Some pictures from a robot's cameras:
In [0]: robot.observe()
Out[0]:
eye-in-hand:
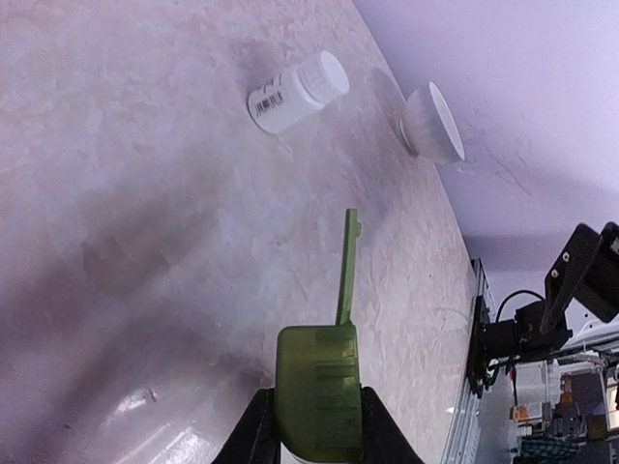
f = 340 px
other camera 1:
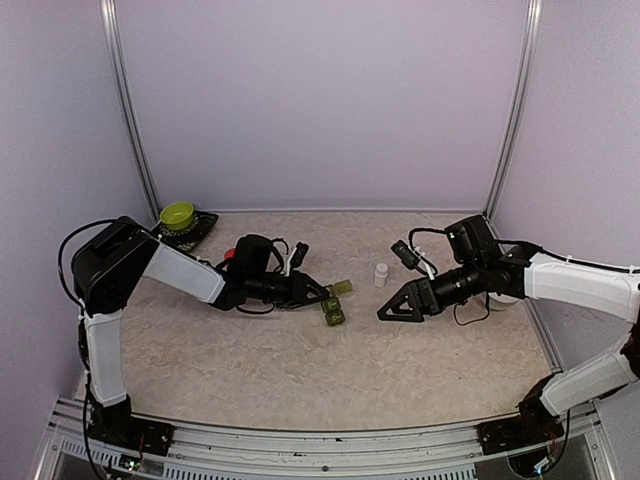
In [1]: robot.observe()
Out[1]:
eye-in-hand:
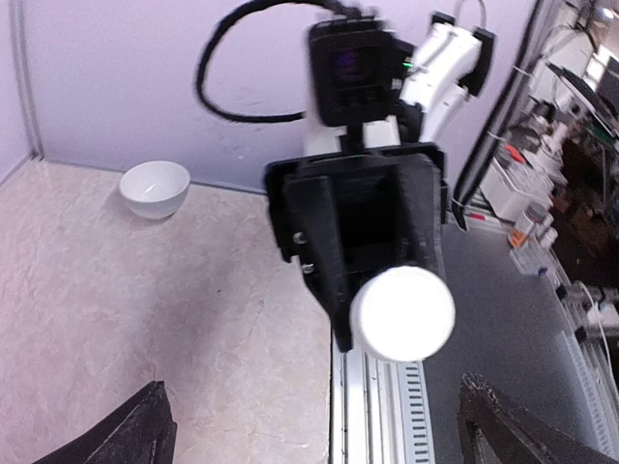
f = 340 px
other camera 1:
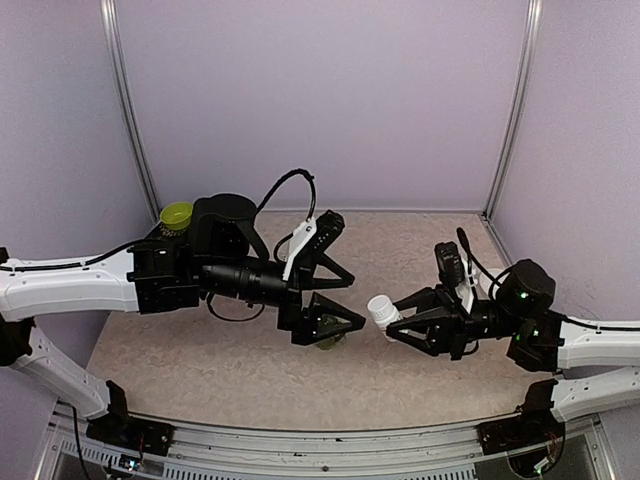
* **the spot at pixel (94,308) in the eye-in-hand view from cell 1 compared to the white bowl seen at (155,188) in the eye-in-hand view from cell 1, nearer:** The spot at pixel (94,308) in the eye-in-hand view from cell 1
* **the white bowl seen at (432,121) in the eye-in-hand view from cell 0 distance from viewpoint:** 388 mm
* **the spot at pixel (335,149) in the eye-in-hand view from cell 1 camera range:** 190 mm
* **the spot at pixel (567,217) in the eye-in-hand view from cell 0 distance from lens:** 540 mm
